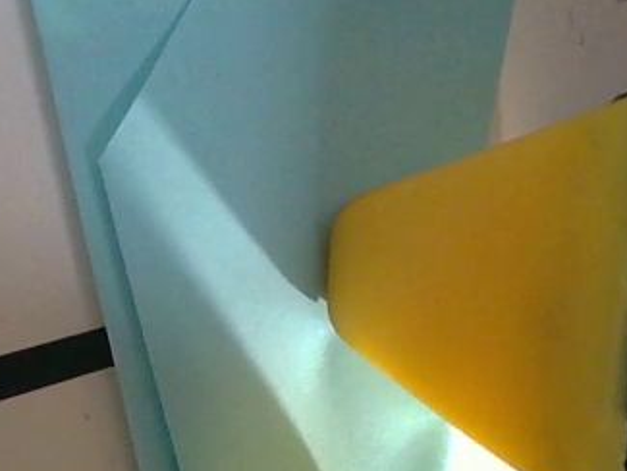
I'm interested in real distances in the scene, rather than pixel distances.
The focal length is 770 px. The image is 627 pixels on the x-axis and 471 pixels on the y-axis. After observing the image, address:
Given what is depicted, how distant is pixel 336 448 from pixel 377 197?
0.031 m

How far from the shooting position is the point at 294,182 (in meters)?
0.088

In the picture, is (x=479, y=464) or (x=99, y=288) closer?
(x=99, y=288)

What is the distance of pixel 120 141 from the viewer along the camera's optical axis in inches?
3.05

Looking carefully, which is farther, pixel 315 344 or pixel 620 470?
pixel 315 344

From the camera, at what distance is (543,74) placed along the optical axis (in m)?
0.112

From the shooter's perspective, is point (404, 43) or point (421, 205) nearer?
point (421, 205)

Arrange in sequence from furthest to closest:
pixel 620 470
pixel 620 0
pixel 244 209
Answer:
pixel 620 0, pixel 244 209, pixel 620 470

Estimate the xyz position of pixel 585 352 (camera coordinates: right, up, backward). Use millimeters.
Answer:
(22, -9, -59)

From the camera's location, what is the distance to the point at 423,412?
98mm

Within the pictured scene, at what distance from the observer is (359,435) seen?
0.302ft

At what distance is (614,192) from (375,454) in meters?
0.049

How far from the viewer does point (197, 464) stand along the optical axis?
80 millimetres

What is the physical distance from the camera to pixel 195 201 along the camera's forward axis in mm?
82

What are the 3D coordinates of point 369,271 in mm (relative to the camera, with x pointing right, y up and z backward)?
(6, -4, -81)

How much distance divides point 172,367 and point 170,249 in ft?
0.040

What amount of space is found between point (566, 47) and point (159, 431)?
81 mm

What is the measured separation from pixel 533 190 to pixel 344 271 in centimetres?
2.7

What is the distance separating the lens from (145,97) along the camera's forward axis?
0.079 m

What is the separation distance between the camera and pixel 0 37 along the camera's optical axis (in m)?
0.072

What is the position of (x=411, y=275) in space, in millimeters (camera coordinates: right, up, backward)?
(10, -4, -76)

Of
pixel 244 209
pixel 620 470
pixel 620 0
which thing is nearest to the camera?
pixel 620 470
